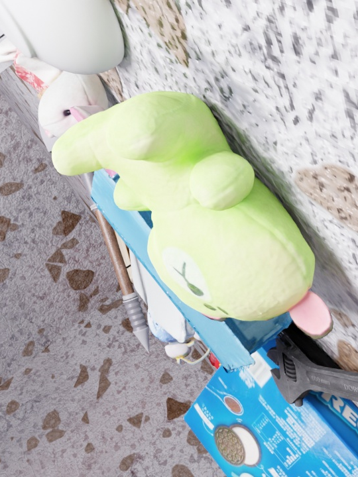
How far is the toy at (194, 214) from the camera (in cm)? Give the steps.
Endpoints: (106, 110), (324, 336)
Physical size ≈ 22.1 cm
Size in pixels = √((324 - 106)² + (336 - 110)²) = 314 px
Focal length ≈ 610 px
Distance = focal length × physical size / size in pixels = 610 × 22.1 / 314 = 42.9 cm
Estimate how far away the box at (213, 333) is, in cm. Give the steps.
Endpoints: (93, 173), (286, 327)
Physical size ≈ 23.6 cm
Size in pixels = √((286 - 93)² + (327 - 173)²) = 247 px
Distance = focal length × physical size / size in pixels = 610 × 23.6 / 247 = 58.3 cm
